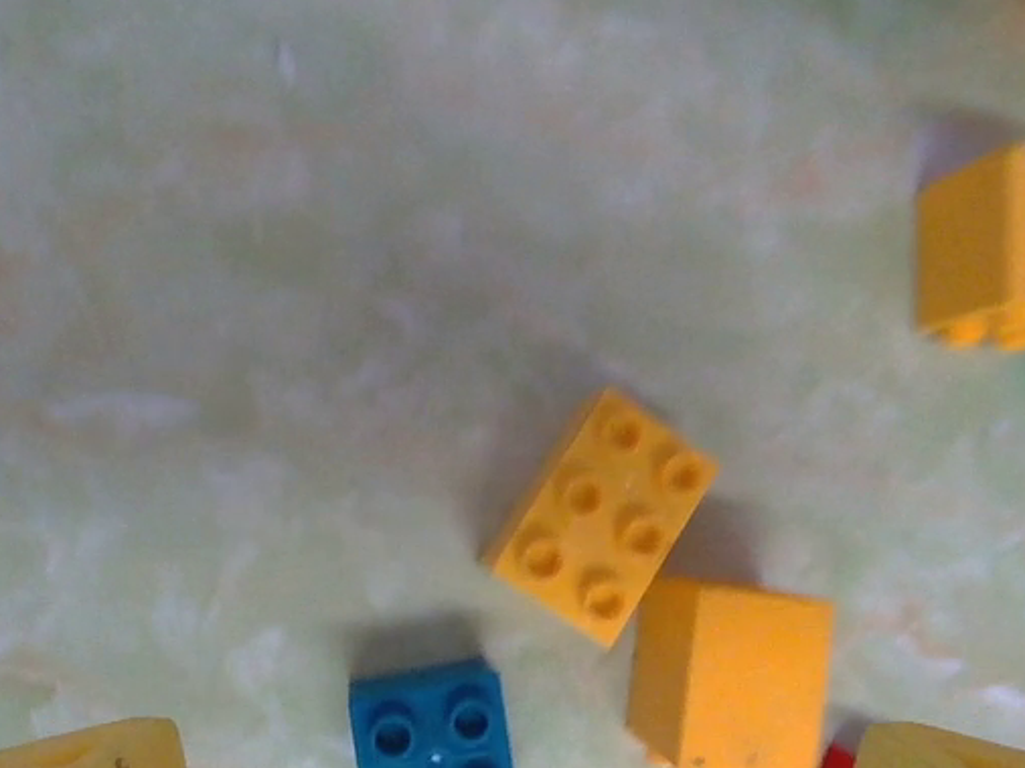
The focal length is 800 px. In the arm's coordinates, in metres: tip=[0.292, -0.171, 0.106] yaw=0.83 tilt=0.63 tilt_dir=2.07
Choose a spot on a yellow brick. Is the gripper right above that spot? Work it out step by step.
Yellow brick: pixel (582, 546)
Where the gripper would land: (428, 624)
Gap right in the image ≈ 0.031 m
Gap up in the image ≈ 0.018 m
Image right, in the arm's axes = (cos(yaw), sin(yaw)) = (cos(0.83), sin(0.83)) = (0.675, 0.738)
Image up, in the arm's axes = (-sin(yaw), cos(yaw)) = (-0.738, 0.675)
Move = gap right × image right + gap up × image up = 0.031 × (0.675, 0.738) + 0.018 × (-0.738, 0.675) = (0.008, 0.035) m
New position = tip + move = (0.292, -0.171) + (0.008, 0.035) = (0.300, -0.136) m
Distance to move = √(0.008² + 0.035²) = 0.036 m
Lined up (within 0.02 m)? 0.036 ≥ 0.02, so no
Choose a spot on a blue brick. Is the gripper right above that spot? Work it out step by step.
Blue brick: pixel (430, 728)
Where the gripper would land: (428, 624)
Gap right in the image ≈ -0.002 m
Gap up in the image ≈ -0.020 m
Image right, in the arm's axes = (cos(yaw), sin(yaw)) = (cos(0.83), sin(0.83)) = (0.675, 0.738)
Image up, in the arm's axes = (-sin(yaw), cos(yaw)) = (-0.738, 0.675)
Move = gap right × image right + gap up × image up = -0.002 × (0.675, 0.738) + (-0.020) × (-0.738, 0.675) = (0.013, -0.015) m
New position = tip + move = (0.292, -0.171) + (0.013, -0.015) = (0.305, -0.186) m
Distance to move = √(0.013² + (-0.015)²) = 0.01985 m
Lined up (within 0.02 m)? 0.01985 < 0.02, so yes
